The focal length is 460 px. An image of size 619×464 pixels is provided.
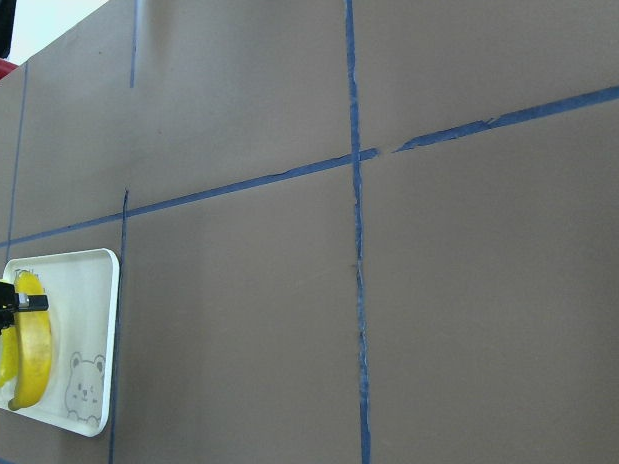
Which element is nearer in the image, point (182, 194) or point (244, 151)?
point (244, 151)

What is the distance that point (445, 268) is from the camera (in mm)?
395

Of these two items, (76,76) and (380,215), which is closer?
(380,215)

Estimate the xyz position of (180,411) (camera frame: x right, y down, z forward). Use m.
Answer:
(-0.157, 0.219, 0.565)

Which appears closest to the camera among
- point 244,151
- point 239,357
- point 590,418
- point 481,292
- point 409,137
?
point 590,418

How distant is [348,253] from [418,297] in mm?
83

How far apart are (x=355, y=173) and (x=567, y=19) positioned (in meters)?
0.216

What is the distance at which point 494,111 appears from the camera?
15.32 inches

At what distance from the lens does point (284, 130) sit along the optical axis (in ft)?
1.724

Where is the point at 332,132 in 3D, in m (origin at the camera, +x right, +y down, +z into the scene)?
(0.024, -0.105, 0.485)

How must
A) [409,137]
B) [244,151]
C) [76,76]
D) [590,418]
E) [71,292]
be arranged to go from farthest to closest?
[76,76] → [71,292] → [244,151] → [409,137] → [590,418]

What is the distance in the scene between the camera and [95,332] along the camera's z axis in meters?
0.694

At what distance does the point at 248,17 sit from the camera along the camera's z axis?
1.934 ft

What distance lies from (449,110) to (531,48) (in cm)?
7.9

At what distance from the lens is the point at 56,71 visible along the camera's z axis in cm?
90.2

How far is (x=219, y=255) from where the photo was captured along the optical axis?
561mm

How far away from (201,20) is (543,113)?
0.482 m

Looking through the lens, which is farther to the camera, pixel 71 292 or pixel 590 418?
pixel 71 292

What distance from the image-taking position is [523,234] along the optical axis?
1.189 ft

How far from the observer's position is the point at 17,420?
80.1cm

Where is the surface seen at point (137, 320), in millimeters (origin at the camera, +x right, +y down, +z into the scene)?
(-238, 122, 640)

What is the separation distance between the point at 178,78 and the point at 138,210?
19.9 cm

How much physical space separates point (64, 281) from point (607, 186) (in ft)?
2.527
